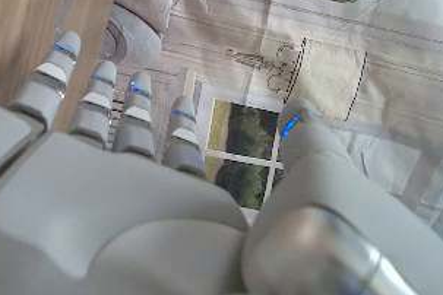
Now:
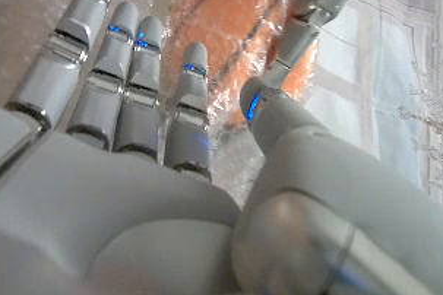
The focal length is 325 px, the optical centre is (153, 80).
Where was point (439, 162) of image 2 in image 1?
out of view
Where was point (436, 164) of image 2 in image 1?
out of view
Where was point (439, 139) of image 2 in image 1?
out of view
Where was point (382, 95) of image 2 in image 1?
out of view
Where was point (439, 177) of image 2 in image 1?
out of view
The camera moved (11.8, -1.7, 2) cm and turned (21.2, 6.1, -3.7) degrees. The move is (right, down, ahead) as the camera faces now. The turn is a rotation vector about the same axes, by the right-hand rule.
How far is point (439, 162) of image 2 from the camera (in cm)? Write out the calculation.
In image 1: out of view, so can't triangulate
Depth by eye ≈ 59.7 cm
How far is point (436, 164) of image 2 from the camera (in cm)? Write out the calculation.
In image 1: out of view, so can't triangulate
Depth by eye ≈ 59.4 cm
